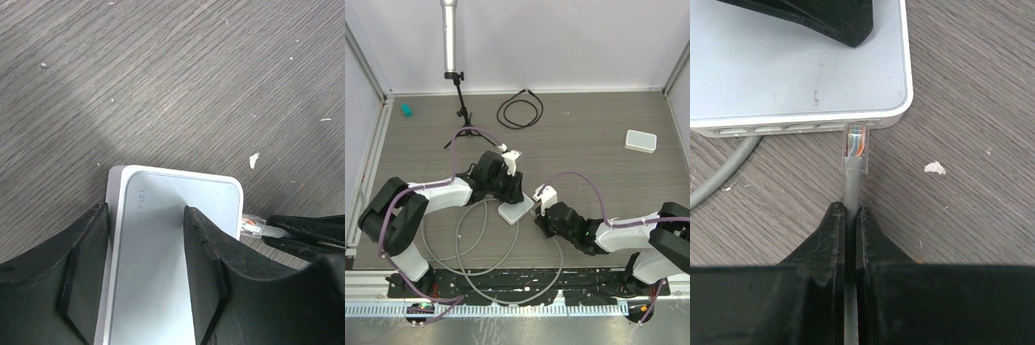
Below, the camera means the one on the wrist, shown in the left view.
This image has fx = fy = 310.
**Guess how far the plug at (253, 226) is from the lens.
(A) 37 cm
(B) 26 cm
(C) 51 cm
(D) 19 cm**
(D) 19 cm

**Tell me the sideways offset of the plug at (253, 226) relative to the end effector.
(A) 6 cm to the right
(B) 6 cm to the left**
(A) 6 cm to the right

